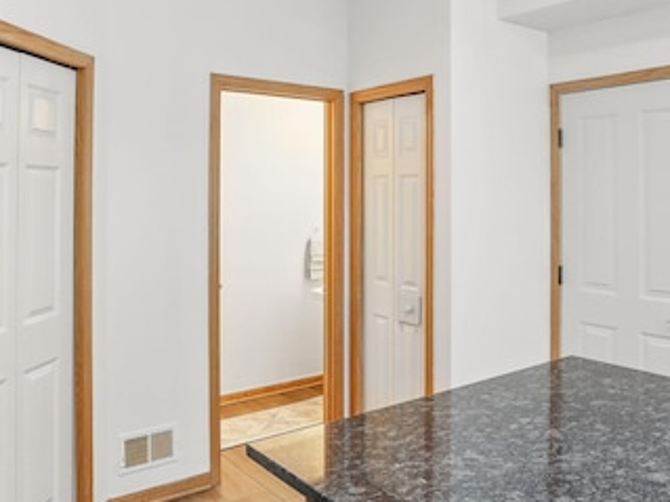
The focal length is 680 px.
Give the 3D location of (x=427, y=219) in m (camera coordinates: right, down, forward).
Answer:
(0.46, -0.16, 3.35)

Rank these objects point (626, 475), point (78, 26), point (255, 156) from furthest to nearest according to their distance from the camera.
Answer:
point (255, 156) > point (78, 26) > point (626, 475)

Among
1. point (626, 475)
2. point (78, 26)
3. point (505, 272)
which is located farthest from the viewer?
point (505, 272)

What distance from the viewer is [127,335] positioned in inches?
126

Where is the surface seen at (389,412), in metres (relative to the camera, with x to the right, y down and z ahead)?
(0.14, 0.41, 1.77)

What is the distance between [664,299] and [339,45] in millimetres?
2159

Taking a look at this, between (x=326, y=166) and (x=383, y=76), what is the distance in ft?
2.09

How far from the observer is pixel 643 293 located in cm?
320

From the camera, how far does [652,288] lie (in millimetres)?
3166

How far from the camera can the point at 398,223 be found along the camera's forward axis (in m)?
3.61

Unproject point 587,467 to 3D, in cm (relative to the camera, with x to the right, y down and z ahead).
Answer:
(51, 43, 138)

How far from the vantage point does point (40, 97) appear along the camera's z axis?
106 inches

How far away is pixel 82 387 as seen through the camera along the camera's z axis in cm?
300

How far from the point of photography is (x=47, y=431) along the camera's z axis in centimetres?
285

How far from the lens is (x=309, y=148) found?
515cm

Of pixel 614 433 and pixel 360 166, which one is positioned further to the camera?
pixel 360 166

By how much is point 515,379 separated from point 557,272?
169 centimetres

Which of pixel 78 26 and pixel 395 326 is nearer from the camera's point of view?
pixel 78 26

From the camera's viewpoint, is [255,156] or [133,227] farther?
[255,156]

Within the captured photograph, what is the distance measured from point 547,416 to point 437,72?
1.97 metres

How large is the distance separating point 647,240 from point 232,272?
9.19 ft

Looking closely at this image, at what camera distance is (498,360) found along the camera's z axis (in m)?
3.43

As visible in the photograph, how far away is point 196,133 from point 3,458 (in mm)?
1598
